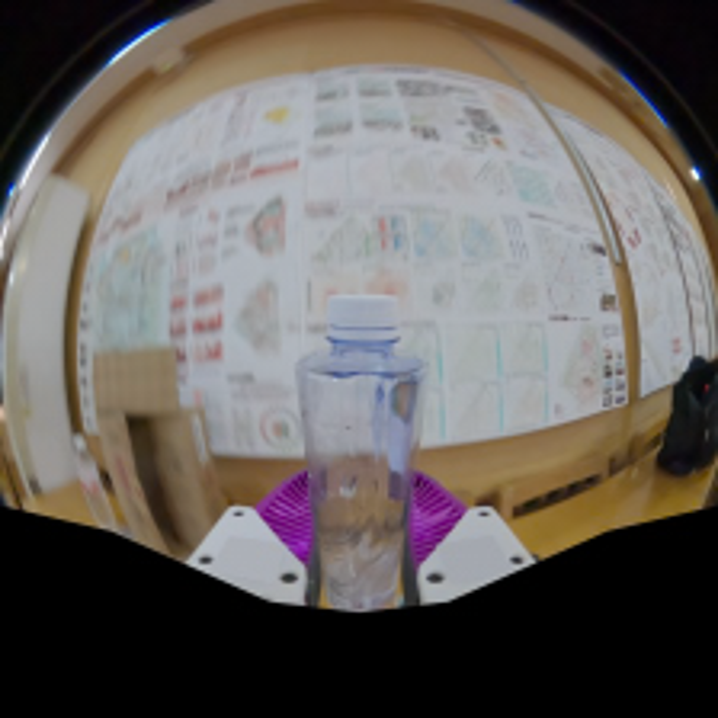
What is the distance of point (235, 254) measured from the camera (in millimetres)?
533

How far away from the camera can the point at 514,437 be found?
51.9 centimetres

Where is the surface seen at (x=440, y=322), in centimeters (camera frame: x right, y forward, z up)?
(15.4, 51.4, 6.8)

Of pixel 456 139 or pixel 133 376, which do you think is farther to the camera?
pixel 456 139

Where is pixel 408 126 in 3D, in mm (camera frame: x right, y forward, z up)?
(127, 526, 597)

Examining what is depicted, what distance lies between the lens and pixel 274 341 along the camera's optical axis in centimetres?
52.3

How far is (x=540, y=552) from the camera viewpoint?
0.319 meters

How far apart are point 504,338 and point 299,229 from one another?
47.2 centimetres

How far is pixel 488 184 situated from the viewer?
0.512m

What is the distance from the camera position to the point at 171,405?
359 mm

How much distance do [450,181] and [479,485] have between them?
676mm

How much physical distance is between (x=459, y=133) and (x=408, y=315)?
0.547 meters

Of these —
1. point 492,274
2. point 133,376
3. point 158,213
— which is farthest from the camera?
point 158,213

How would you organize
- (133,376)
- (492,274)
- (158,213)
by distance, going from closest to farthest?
(133,376) → (492,274) → (158,213)

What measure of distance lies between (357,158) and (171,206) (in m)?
0.514

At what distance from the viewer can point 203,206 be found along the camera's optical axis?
0.542m

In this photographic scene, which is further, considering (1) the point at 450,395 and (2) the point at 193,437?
(1) the point at 450,395

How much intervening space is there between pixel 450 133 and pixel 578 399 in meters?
0.738

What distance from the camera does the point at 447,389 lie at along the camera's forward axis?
51.1cm

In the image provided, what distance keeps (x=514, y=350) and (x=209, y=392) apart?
0.632 meters

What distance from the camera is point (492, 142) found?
51.6 centimetres

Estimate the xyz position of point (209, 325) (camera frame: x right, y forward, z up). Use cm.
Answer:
(-31.7, 53.3, 6.9)
